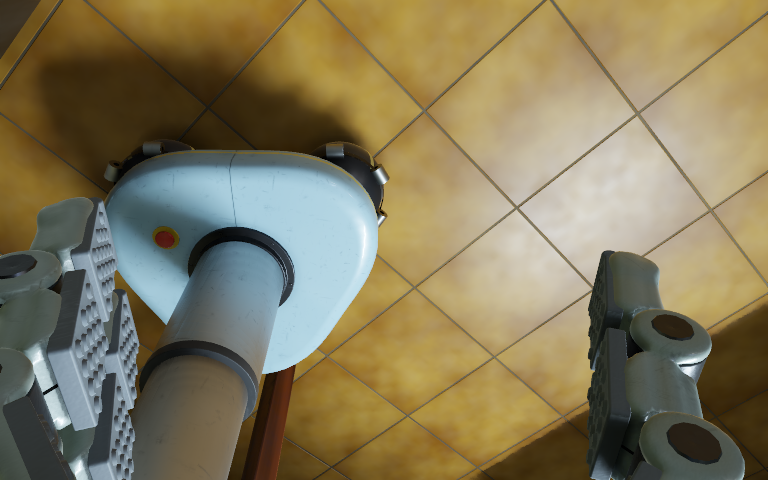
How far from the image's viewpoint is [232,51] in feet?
3.670

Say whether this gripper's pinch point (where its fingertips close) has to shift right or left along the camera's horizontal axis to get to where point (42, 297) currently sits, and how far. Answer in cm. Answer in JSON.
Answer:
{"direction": "left", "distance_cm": 5.3}

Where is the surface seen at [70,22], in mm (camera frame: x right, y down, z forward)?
(-596, -414, 1088)

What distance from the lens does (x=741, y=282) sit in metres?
1.410

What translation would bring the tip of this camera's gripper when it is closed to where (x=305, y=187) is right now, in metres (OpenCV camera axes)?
(-0.129, -0.100, 0.838)

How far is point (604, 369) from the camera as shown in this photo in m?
0.107

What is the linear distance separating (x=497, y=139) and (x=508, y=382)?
0.708 metres

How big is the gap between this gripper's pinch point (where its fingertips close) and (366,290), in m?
1.270

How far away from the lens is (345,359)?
152.2 cm

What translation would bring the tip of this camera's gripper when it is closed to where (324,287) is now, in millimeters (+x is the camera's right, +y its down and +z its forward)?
(-107, 81, 943)

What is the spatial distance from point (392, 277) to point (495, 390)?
47.6cm

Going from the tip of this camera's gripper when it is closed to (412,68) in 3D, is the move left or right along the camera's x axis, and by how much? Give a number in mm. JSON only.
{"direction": "right", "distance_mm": 63}

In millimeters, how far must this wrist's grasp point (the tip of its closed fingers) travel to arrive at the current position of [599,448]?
68

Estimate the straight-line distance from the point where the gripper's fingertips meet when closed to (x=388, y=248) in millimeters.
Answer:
1204

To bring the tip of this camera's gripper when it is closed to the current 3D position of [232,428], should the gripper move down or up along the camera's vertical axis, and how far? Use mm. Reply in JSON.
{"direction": "down", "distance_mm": 231}

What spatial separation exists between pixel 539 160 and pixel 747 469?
1.291 metres

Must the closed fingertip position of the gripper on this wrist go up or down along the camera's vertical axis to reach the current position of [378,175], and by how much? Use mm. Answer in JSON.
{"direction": "up", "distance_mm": 133}

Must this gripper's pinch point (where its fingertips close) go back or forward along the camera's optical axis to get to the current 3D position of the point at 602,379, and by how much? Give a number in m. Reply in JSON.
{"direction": "back", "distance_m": 0.039}

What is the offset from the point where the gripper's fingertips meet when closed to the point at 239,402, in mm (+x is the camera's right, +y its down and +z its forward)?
(-188, 209, 623)

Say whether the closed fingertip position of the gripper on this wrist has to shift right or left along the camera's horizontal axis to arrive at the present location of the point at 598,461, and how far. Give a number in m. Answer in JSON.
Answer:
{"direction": "right", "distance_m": 0.044}
